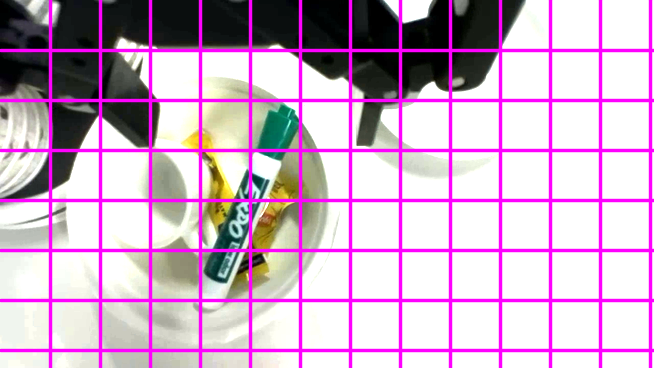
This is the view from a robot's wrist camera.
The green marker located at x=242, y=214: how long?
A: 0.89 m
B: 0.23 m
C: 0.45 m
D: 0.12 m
D
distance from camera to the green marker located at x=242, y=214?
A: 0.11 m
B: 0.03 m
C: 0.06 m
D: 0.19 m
D
